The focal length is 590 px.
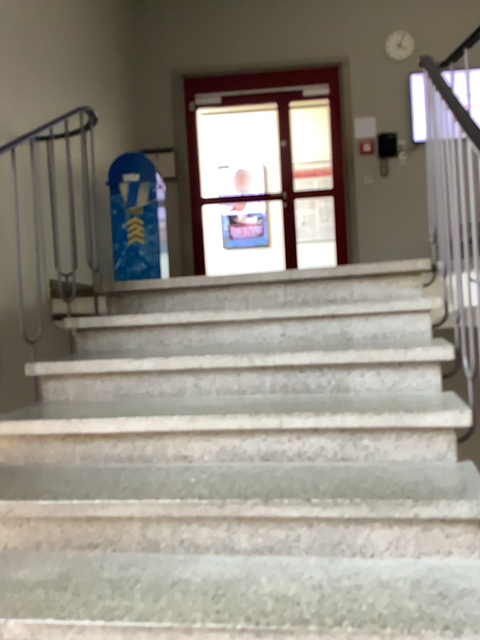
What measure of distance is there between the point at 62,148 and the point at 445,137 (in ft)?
7.62

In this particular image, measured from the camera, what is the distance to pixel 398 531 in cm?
152

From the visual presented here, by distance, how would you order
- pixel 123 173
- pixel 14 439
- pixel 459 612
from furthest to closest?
pixel 123 173 > pixel 14 439 > pixel 459 612

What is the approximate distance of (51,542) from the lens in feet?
5.52

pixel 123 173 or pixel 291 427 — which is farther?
pixel 123 173

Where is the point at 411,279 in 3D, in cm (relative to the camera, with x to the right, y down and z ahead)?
(77, -18, 261)

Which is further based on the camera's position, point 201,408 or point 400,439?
point 201,408

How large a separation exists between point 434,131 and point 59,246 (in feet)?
7.17

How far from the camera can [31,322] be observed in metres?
3.09

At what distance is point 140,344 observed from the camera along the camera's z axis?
7.96 feet

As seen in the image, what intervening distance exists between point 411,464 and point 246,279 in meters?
1.26

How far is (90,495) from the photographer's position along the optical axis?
171 cm

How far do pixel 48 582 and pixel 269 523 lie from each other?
57cm

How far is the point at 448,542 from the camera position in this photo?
1.48m

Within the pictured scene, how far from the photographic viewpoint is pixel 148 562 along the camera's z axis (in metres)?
1.52

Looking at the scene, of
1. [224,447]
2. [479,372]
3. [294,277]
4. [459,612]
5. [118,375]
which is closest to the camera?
[459,612]

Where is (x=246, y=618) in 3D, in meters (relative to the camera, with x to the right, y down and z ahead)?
(0.02, 0.66, 1.31)

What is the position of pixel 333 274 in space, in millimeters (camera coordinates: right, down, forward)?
(431, -210, 2686)

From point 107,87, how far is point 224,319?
325 centimetres

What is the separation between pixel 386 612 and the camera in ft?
4.10

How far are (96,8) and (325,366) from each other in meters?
3.85

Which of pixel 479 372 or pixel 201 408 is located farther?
pixel 201 408

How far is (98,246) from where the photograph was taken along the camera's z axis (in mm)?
3113
